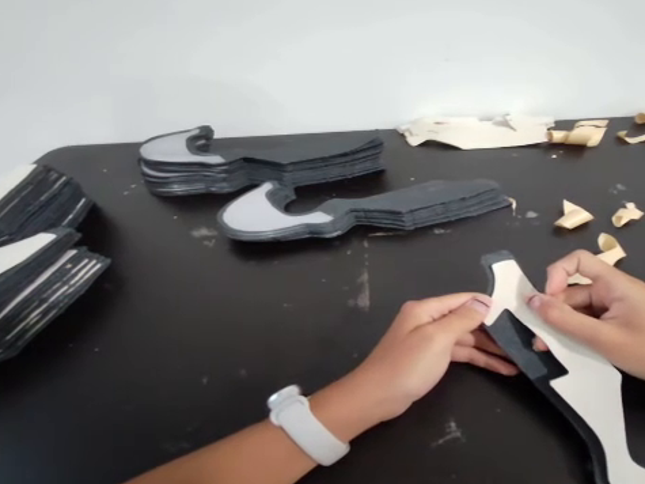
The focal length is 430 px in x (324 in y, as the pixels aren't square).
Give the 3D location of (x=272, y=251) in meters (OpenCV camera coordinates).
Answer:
(-0.048, 0.012, 0.449)

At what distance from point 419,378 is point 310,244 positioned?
22.9 cm

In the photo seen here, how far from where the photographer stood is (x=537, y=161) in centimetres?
53.5

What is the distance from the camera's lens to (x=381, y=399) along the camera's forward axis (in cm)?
25.1

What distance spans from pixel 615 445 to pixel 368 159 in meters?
0.428

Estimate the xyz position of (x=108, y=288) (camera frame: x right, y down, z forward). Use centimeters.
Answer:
(-19.8, 5.5, 44.1)

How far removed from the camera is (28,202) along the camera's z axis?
471 millimetres

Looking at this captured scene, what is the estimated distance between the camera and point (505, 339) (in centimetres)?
28.3

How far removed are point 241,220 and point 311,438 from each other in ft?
0.906

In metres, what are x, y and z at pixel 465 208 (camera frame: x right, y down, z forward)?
(0.155, -0.049, 0.449)

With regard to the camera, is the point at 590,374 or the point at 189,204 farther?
the point at 189,204

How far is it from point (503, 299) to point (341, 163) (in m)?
0.317

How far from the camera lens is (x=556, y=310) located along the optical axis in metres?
0.260

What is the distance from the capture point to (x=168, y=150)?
1.831 ft

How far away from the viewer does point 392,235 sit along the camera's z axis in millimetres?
441

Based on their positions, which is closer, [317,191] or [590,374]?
[590,374]

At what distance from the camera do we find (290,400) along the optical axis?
0.254m

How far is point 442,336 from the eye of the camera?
25.8 cm

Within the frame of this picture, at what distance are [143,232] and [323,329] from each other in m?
0.273

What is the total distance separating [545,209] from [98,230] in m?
0.523
